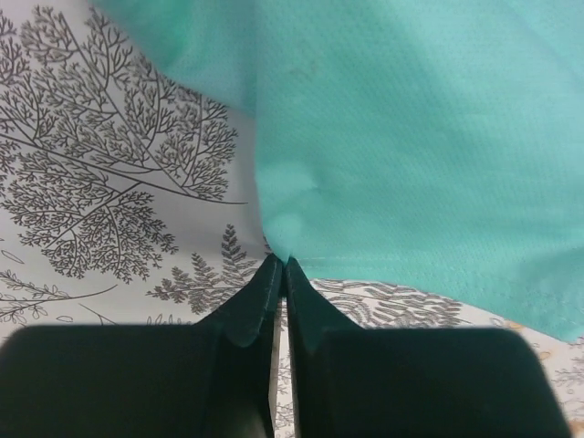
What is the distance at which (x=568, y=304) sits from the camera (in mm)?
169

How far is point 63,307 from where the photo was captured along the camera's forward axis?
16.4 cm

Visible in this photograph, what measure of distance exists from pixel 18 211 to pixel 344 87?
128 mm

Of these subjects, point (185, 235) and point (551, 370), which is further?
point (551, 370)

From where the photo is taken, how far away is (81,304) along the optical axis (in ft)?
0.535

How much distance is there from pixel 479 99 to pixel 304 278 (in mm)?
82

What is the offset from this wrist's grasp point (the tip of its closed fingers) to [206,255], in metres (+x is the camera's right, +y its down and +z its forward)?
(-0.032, -0.004, 0.003)

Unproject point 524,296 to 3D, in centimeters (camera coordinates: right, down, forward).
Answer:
(11.3, 3.5, 16.7)

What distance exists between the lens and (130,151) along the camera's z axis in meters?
0.124

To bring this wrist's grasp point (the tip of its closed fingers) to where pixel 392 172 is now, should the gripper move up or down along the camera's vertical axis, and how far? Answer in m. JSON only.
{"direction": "up", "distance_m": 0.036}

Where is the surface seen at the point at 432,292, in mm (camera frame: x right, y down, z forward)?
(69, 33, 167)

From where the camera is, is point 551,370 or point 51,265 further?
point 551,370

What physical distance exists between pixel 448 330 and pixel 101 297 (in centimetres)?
16.4

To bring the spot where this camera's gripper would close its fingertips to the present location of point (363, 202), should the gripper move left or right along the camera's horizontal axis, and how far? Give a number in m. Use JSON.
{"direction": "right", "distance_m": 0.032}

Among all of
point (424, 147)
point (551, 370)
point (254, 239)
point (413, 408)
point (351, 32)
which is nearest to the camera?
point (413, 408)

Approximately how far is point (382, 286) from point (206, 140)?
0.104 metres

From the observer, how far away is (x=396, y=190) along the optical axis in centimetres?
13.5

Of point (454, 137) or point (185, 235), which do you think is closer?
point (454, 137)

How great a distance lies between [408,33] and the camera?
104mm

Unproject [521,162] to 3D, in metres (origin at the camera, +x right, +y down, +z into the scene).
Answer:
(0.086, -0.022, 0.128)

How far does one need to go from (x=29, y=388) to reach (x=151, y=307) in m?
0.146

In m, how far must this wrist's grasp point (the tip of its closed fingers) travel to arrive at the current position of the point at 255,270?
0.015

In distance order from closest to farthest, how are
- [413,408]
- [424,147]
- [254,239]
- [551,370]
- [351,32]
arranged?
[413,408]
[351,32]
[424,147]
[254,239]
[551,370]

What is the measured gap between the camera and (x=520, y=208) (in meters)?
0.139

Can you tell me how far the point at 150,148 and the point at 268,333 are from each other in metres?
0.083

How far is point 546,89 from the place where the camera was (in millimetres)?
116

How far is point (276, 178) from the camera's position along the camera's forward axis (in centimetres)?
13.0
